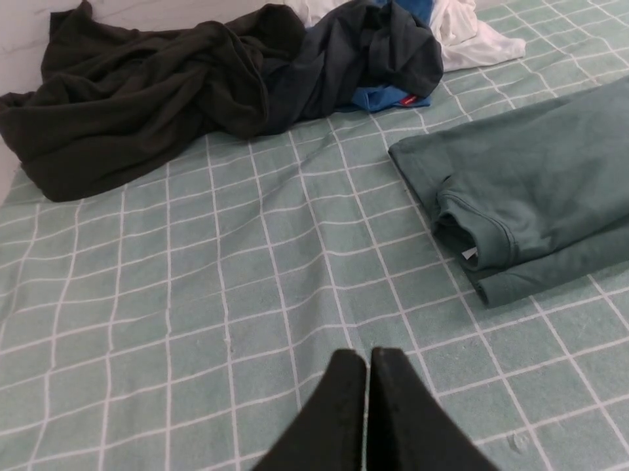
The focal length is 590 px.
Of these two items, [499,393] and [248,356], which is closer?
[499,393]

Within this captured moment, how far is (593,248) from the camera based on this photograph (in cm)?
42.8

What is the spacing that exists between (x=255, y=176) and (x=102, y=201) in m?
0.170

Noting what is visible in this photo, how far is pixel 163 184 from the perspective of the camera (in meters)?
0.657

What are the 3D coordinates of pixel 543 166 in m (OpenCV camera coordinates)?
(0.194, -0.059, 0.491)

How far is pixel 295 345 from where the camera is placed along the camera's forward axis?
1.477 feet

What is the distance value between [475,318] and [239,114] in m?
0.360

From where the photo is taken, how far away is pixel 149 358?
1.556 ft

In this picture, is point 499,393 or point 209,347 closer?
point 499,393

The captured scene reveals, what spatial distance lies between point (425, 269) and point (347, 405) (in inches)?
15.67

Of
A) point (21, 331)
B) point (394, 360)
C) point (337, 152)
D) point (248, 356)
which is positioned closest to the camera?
point (394, 360)

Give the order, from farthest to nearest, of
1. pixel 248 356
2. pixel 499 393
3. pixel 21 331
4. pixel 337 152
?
pixel 337 152, pixel 21 331, pixel 248 356, pixel 499 393

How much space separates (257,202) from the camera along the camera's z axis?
0.596 metres

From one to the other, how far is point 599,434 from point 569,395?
0.030 metres

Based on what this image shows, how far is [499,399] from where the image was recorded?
37.9cm

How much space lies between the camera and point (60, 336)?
51.1 centimetres

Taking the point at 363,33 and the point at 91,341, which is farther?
the point at 363,33

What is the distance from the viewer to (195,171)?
2.169 ft

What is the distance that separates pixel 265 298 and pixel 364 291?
0.084 metres

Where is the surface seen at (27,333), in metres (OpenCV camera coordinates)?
(-0.242, 0.084, 0.520)

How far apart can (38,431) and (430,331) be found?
29.5 centimetres

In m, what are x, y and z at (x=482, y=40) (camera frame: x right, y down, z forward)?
(0.207, -0.241, 0.721)

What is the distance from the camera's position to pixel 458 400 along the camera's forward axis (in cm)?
38.5
